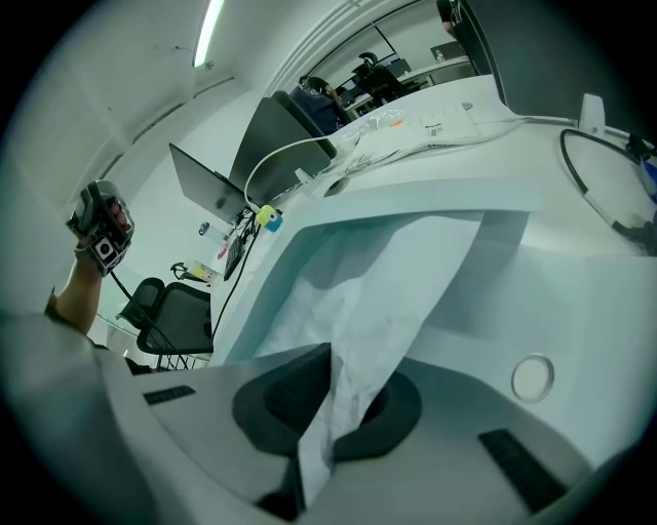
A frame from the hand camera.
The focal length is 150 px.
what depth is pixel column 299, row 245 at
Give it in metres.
It's 0.173 metres away.
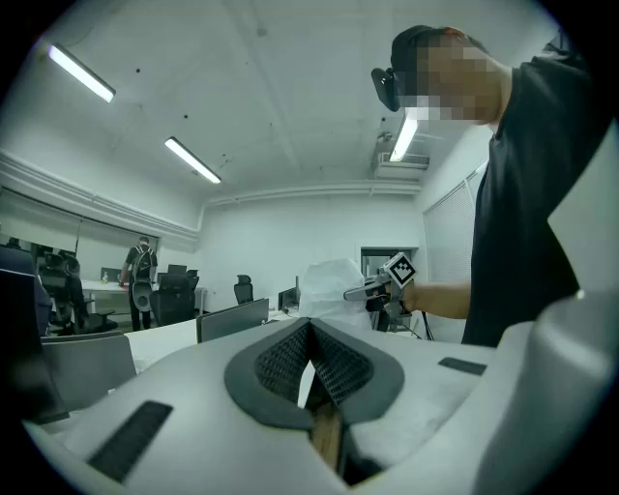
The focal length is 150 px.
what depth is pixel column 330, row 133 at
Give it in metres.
It's 2.083 metres away.
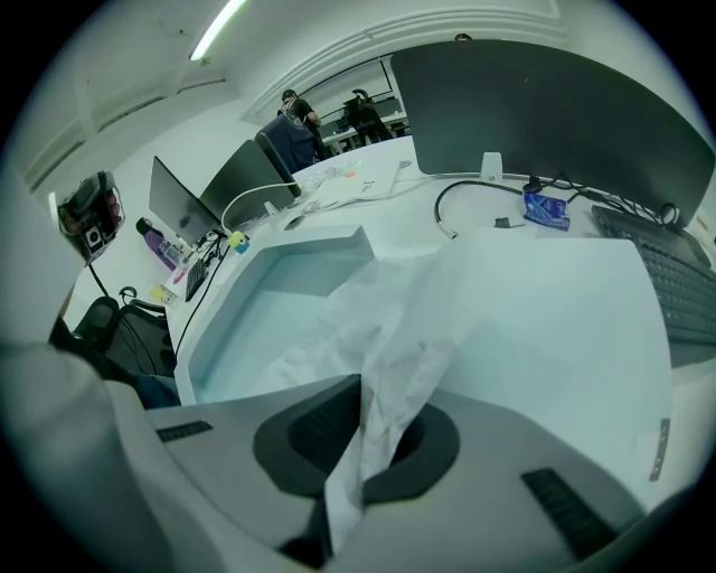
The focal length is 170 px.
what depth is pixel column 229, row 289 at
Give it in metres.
It's 0.235 metres away.
